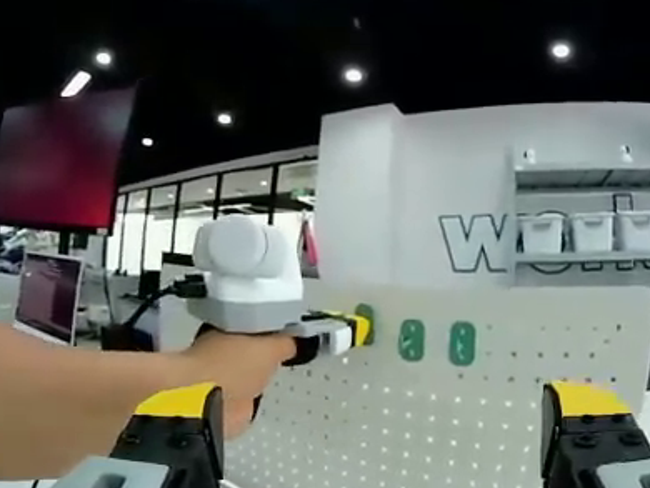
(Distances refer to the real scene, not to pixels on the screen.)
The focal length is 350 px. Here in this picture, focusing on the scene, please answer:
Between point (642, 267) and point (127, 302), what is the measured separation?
420.8 centimetres

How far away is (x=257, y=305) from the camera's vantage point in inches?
8.63

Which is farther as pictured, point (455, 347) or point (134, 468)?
point (455, 347)

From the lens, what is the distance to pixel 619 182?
6.002 ft

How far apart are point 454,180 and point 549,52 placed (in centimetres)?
144.1

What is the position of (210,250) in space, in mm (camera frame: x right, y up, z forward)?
(-71, -5, 211)

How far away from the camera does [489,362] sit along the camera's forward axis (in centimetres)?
29.7

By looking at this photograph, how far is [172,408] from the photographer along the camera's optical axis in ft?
0.311

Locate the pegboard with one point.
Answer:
(512, 430)

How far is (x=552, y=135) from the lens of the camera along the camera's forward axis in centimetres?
229.2

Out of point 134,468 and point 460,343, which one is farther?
point 460,343

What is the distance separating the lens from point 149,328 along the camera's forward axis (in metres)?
2.447

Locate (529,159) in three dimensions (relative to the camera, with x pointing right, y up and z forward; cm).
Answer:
(124.9, 52.4, 186.9)

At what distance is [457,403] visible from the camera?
1.015 feet

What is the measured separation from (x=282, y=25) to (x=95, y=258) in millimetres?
5237

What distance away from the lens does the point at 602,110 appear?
2.058 meters

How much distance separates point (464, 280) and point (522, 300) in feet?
8.156

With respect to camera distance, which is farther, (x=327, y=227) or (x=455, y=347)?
(x=327, y=227)
